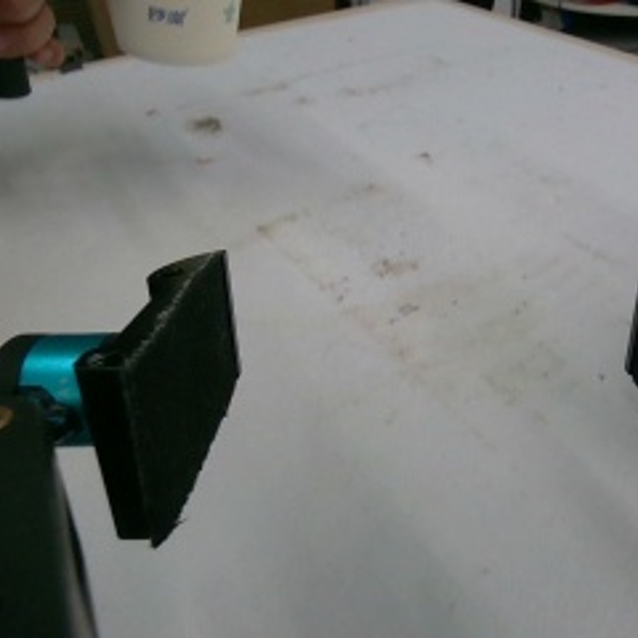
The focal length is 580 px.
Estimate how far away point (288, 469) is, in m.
0.192
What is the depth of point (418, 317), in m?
0.247
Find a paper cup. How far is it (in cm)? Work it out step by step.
Pixel: (174, 33)
Opposite edges: (115, 33), (235, 33)
Span in the image = 235 - 115 = 120 px
True span: about 5.1 cm
Depth = focal length * true span / span in the image = 580 * 5.1 / 120 = 24.6 cm
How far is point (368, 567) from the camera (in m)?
0.167
